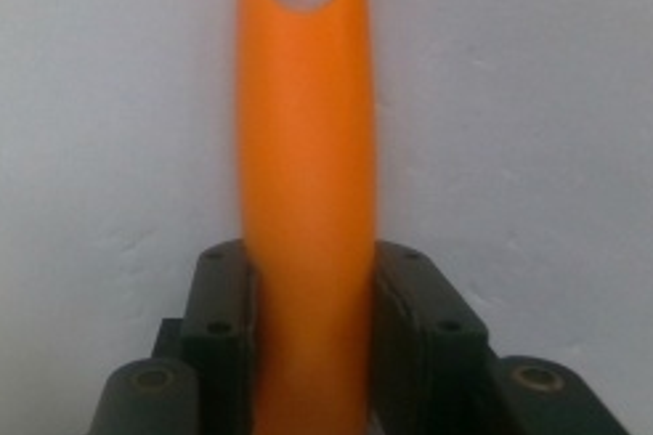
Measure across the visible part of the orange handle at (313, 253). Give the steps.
Actual span ≈ 1.9 cm
Edge pixels: (248, 249), (373, 257)
Apparent span = √((373 - 248)² + (257 - 249)²) = 125 px
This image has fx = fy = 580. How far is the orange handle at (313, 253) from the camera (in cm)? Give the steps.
Distance from the camera = focal length · actual span / apparent span = 580 · 1.9 / 125 = 8.8 cm
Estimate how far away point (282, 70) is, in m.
0.084
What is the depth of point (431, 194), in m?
0.110
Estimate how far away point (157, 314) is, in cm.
10.9
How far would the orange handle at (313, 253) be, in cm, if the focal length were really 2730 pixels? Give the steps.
Distance from the camera = focal length · actual span / apparent span = 2730 · 1.9 / 125 = 41.5 cm
